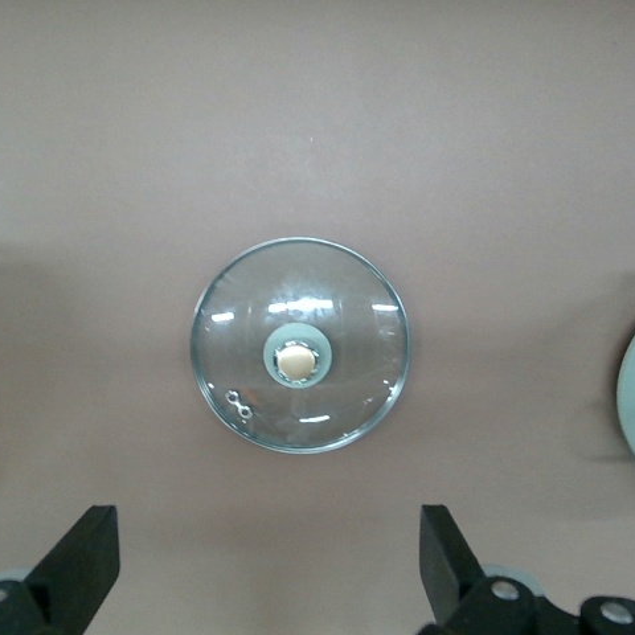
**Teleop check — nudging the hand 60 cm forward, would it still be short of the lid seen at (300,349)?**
No.

